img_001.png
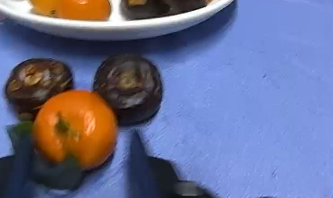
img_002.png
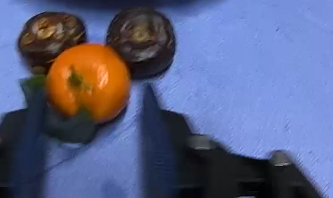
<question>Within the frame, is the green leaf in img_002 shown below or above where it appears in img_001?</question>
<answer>Above.</answer>
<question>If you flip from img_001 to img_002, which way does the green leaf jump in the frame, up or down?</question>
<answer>Up.</answer>
